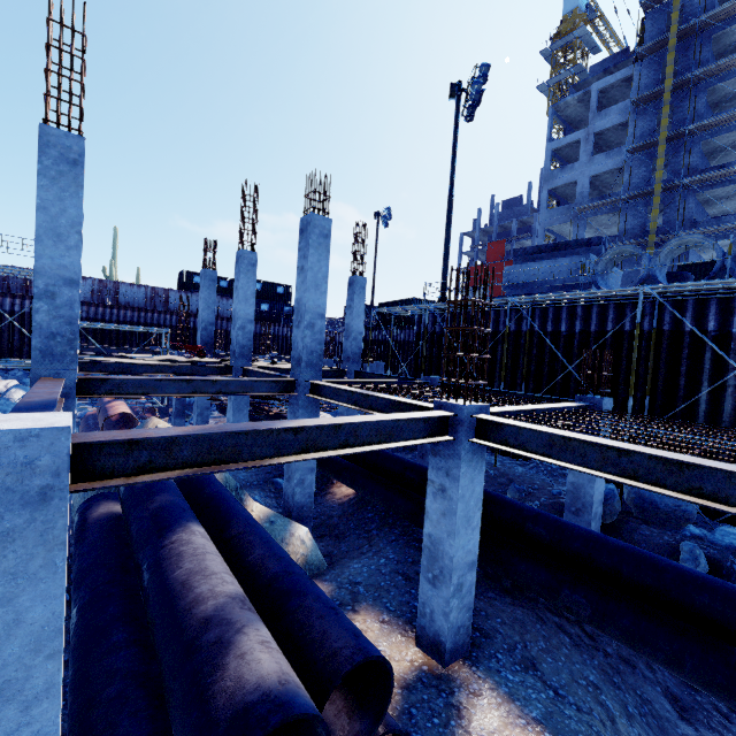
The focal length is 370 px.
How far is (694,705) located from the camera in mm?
6285

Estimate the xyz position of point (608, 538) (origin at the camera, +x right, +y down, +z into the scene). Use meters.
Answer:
(4.02, 2.85, 6.13)

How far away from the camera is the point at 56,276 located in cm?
623

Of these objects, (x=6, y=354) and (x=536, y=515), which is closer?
(x=536, y=515)

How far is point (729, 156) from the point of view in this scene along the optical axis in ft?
103

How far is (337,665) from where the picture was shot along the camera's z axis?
354 cm

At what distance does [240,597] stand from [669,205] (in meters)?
40.2

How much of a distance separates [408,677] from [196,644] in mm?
3384

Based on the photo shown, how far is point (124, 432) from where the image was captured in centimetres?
304

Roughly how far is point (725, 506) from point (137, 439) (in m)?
5.11

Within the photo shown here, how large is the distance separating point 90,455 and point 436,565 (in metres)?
4.81

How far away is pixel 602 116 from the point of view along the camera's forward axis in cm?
3434

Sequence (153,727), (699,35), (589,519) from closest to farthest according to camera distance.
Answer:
(153,727), (589,519), (699,35)

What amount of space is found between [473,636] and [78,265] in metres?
9.28

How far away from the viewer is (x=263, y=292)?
44000 millimetres

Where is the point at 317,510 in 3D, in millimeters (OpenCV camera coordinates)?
(-1735, 4927, 12766)

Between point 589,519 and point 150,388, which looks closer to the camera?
point 150,388

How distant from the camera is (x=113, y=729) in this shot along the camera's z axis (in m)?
3.21

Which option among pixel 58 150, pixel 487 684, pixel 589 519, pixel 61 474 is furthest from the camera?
pixel 589 519

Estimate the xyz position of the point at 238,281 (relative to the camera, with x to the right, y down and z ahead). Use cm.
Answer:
(-460, -309, 1309)

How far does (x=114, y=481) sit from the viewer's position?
292 centimetres

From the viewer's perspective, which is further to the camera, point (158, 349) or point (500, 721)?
point (158, 349)

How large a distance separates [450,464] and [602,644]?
4993 millimetres
